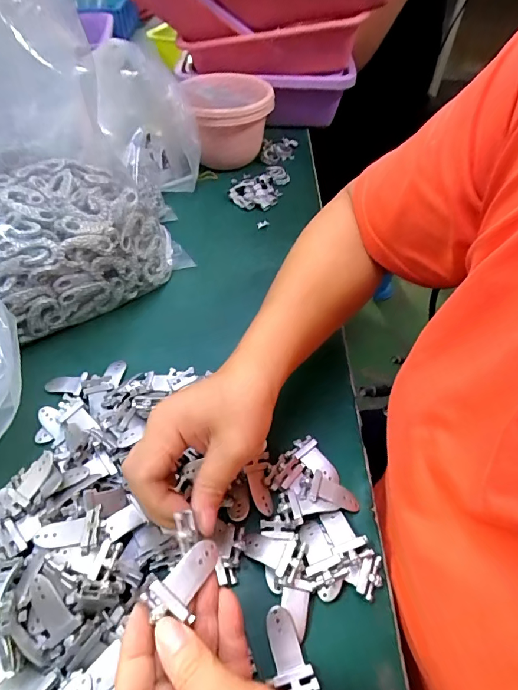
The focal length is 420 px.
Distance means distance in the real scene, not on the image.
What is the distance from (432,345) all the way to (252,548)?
0.601 ft

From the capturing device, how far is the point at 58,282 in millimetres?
378

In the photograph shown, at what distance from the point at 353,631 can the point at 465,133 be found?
30.5 cm

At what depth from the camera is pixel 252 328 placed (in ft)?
1.001

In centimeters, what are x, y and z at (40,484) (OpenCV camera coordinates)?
(-15.9, 10.2, 30.3)

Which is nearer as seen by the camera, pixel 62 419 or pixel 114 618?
pixel 114 618

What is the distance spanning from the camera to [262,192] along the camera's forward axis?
57.8 centimetres

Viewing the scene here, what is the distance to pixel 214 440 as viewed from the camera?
254mm

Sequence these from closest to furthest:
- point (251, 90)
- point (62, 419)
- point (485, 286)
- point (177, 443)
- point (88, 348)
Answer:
point (485, 286)
point (177, 443)
point (62, 419)
point (88, 348)
point (251, 90)

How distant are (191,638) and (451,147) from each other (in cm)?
29.8

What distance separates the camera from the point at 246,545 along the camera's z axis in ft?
0.958

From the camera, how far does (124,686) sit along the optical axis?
18.9 centimetres

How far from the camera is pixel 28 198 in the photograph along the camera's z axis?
1.271ft

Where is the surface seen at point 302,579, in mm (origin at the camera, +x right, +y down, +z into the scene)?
(29, 154, 272)

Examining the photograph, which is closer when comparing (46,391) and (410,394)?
(410,394)

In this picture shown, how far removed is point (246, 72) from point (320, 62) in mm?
111

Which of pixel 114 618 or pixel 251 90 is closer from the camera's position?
pixel 114 618

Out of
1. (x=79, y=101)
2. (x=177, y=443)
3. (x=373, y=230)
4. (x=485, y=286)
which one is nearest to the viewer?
(x=485, y=286)

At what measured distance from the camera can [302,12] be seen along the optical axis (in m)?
0.569

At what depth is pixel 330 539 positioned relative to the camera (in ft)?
0.958

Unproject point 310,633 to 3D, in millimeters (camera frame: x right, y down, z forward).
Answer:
(32, 180, 260)

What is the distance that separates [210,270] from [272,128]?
1.037ft

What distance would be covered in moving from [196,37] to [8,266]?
0.446m
